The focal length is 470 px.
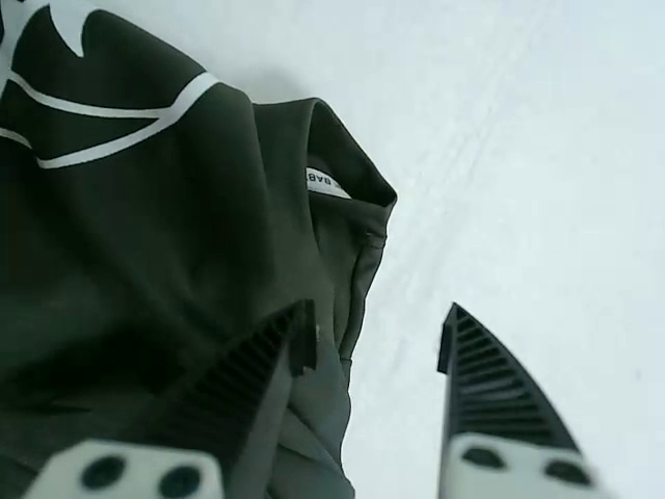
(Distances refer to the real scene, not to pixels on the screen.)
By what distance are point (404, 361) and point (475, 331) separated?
3.43 inches

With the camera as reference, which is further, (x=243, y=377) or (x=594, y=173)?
(x=594, y=173)

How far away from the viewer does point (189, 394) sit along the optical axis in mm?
93

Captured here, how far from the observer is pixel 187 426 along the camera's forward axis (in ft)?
0.281

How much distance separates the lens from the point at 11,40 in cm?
15.0

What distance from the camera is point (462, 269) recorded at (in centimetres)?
20.0

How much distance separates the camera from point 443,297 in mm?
198

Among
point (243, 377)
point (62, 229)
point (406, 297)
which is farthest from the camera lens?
point (406, 297)

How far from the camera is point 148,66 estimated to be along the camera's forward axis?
0.150 meters

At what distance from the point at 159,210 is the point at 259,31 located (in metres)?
0.077

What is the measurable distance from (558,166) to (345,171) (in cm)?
9.9

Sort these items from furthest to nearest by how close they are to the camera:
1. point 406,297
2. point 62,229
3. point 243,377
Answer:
point 406,297, point 62,229, point 243,377

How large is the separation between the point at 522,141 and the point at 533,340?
0.088m

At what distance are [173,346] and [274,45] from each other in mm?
114

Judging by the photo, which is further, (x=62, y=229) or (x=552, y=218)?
(x=552, y=218)

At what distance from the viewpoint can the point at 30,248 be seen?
14.8 centimetres

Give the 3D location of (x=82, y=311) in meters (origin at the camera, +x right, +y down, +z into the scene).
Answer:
(-0.081, 0.019, 0.147)

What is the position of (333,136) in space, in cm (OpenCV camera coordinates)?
(-0.3, -4.2, 17.3)

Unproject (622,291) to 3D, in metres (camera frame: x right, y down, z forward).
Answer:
(0.132, 0.020, 0.221)

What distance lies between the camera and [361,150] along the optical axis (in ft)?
0.578

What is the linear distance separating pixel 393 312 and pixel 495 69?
0.362 ft

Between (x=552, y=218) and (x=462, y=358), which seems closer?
(x=462, y=358)

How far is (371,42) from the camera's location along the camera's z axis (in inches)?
7.23
